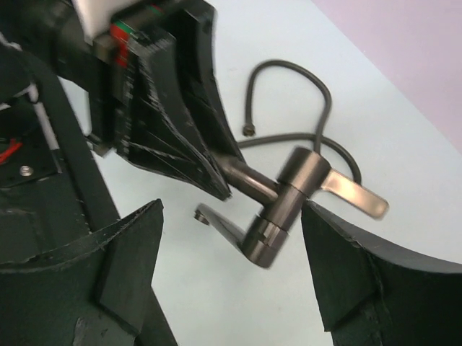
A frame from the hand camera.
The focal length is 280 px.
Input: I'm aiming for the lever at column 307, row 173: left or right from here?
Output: Right, judging by the image.
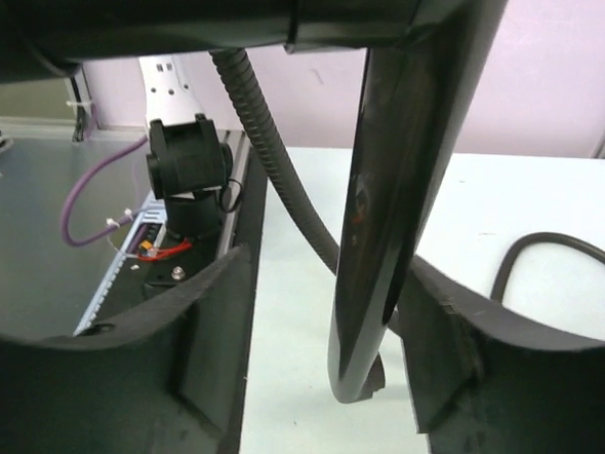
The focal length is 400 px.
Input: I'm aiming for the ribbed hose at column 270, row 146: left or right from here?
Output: Left, judging by the image.
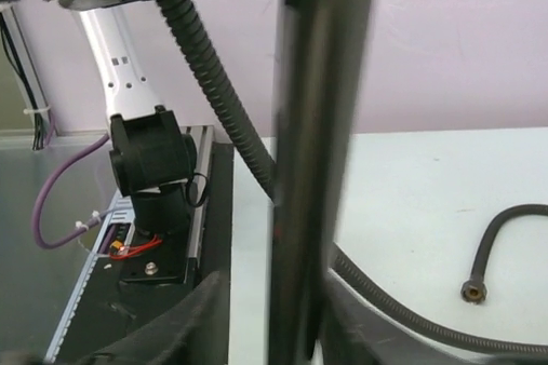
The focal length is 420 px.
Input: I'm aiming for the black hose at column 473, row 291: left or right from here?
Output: Right, judging by the image.
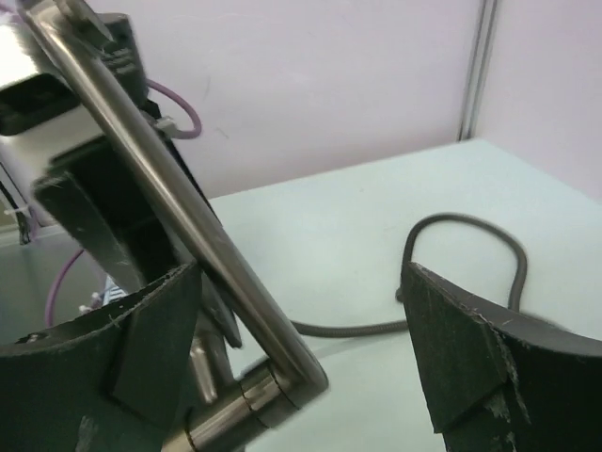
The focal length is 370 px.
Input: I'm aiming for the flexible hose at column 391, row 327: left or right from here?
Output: Right, judging by the image.
